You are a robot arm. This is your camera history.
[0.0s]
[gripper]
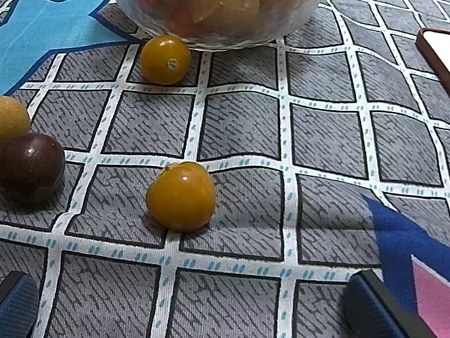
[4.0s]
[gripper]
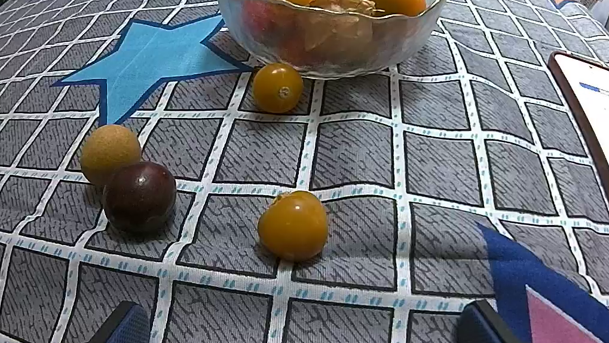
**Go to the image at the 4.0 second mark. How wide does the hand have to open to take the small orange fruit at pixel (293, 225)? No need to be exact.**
about 2 cm

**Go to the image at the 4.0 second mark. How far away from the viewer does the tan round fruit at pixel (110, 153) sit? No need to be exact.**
about 13 cm

